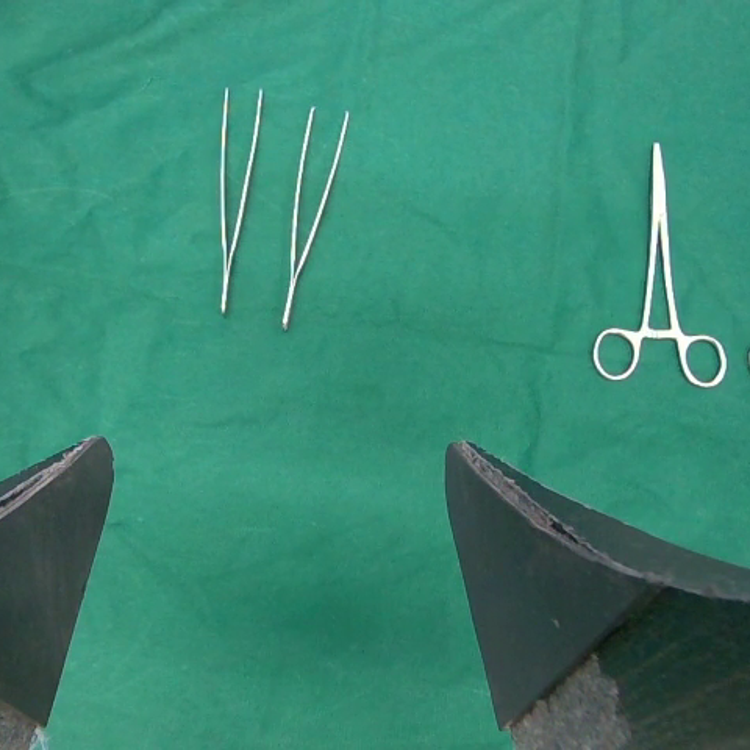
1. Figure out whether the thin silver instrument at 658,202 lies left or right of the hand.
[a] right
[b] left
[a]
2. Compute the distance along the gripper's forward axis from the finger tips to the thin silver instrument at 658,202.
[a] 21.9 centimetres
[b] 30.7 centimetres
[a]
